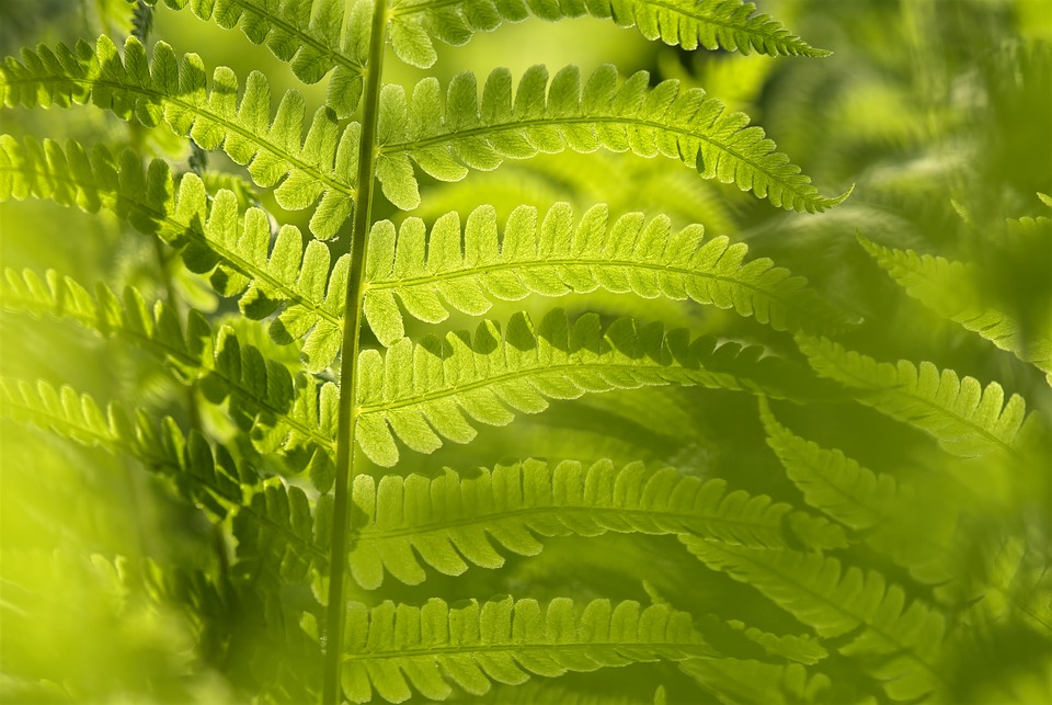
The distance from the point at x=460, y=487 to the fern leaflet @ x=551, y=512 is 0.018 m.
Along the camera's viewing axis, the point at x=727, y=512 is 0.289 m out.
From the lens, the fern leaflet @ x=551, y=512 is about 0.291 m away.
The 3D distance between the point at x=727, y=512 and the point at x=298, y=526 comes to 0.081 m.
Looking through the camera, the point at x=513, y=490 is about 0.291 m away.
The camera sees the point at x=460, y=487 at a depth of 0.292 m.
